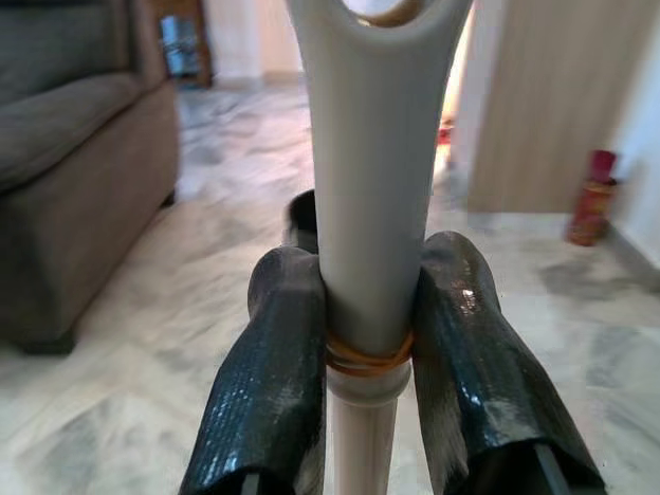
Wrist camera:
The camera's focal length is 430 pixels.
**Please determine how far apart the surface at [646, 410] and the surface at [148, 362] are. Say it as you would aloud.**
forty-five inches

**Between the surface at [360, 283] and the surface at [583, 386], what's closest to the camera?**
the surface at [360, 283]

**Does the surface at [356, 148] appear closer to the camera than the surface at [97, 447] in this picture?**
yes

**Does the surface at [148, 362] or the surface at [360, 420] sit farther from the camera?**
the surface at [148, 362]

